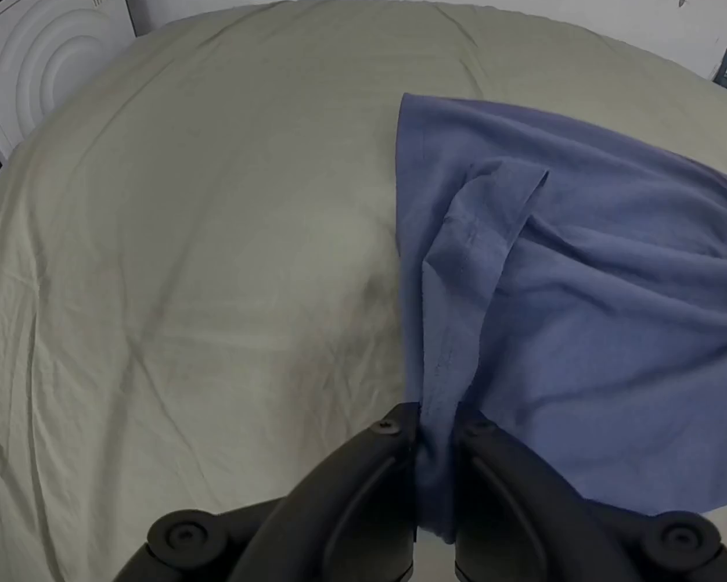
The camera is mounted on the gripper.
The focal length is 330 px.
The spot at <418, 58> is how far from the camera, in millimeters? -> Roughly 309 mm from the viewpoint.
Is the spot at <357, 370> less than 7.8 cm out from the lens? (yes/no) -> No.
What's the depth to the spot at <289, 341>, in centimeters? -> I'd say 15.5 cm.
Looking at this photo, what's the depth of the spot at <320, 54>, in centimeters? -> Estimated at 33.2 cm.
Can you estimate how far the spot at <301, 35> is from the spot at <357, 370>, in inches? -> About 18.9 in.
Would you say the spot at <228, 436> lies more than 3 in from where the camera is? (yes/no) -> Yes.
